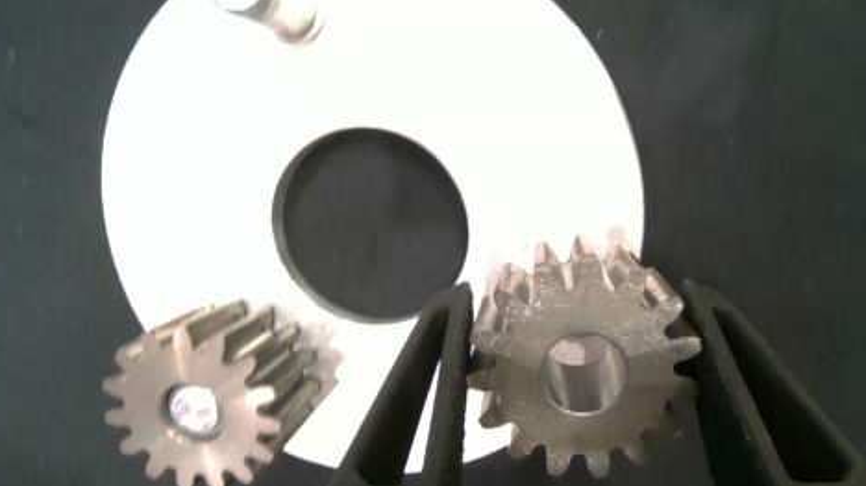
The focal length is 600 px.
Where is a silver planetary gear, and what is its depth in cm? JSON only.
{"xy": [578, 401], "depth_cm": 11.3}
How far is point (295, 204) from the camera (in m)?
0.157
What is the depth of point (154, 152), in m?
0.147
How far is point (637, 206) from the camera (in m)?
0.149
